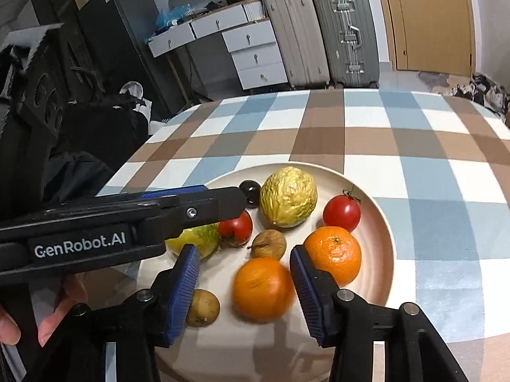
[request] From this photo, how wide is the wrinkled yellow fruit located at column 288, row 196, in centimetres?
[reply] Roughly 5 cm
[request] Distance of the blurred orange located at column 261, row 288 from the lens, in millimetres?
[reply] Roughly 126 mm
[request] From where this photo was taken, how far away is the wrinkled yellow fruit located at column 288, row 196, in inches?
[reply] Roughly 7 in
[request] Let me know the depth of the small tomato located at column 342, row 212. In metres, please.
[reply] Roughly 0.15 m
